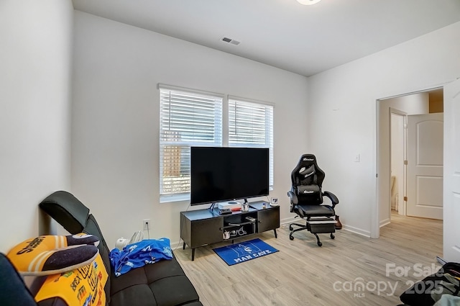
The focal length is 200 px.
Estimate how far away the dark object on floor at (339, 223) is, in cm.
353.6
